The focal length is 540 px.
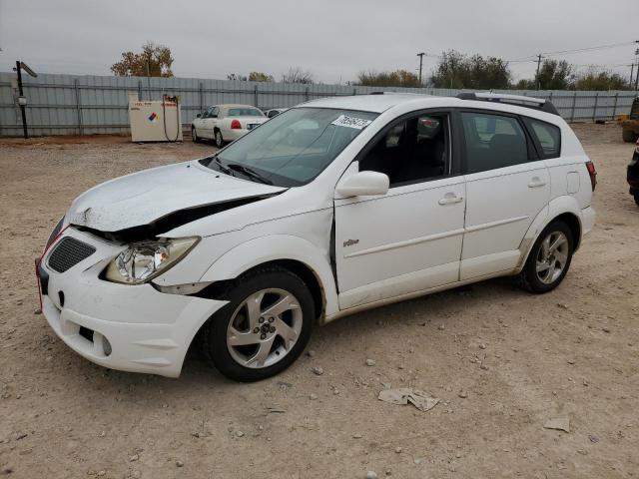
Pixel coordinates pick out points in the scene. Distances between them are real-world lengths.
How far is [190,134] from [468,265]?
22.2 metres

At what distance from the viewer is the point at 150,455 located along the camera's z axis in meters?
2.66

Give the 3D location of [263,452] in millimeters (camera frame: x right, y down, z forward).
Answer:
(-283, 1070, 2721)

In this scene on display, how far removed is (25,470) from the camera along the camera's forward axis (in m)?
2.53

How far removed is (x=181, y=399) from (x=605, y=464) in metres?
2.28

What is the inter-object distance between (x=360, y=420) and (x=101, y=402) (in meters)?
1.47

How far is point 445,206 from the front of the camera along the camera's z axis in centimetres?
393

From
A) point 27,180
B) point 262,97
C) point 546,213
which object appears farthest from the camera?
point 262,97

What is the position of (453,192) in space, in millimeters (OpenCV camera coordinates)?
(984, -347, 3971)

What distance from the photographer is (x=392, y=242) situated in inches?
145

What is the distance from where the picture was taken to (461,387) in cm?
337

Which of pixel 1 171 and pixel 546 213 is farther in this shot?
pixel 1 171

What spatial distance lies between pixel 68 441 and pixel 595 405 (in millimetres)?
2955

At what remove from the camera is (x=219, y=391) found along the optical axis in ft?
10.6

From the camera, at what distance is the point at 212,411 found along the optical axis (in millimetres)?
3029

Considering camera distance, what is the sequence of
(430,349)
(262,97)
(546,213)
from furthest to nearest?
(262,97) → (546,213) → (430,349)

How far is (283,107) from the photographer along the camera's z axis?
26984 millimetres

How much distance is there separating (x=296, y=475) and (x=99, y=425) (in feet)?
3.63

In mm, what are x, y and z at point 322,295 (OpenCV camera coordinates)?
(22, 361, 3467)

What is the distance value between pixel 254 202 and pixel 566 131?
3219 mm

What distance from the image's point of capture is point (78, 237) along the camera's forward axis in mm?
3270

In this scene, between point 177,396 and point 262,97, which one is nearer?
point 177,396

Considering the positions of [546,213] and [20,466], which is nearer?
[20,466]
